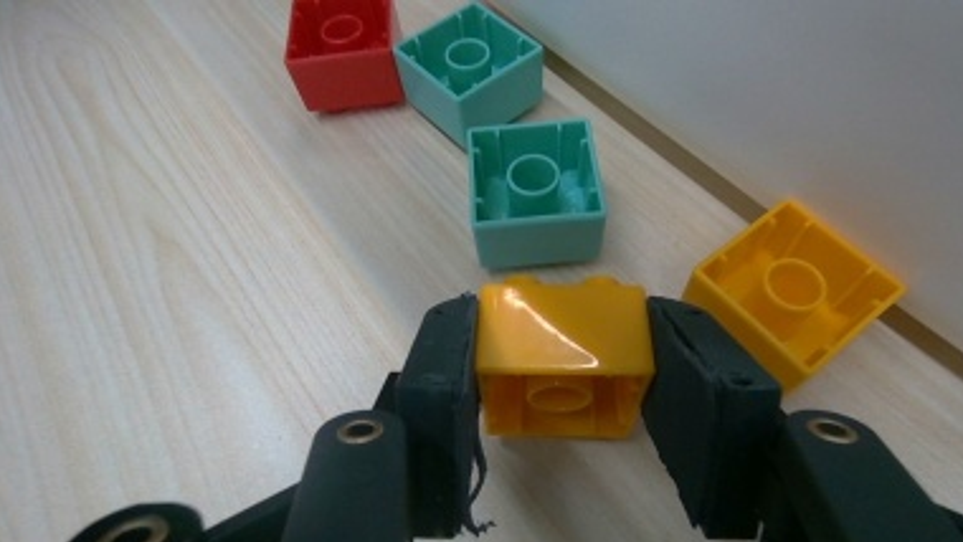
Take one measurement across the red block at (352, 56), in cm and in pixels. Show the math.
True size ~ 3.2 cm
Opposite edges: (287, 56), (391, 56)
Apparent size = 391 - 287 = 104 px
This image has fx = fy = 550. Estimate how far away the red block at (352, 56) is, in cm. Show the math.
Depth = focal length * true size / apparent size = 550 * 3.2 / 104 = 16.9 cm
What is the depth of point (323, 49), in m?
0.173
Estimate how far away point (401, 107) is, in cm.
17.9
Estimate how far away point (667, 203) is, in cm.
15.5
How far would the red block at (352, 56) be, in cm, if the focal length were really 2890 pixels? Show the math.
Depth = focal length * true size / apparent size = 2890 * 3.2 / 104 = 88.9 cm
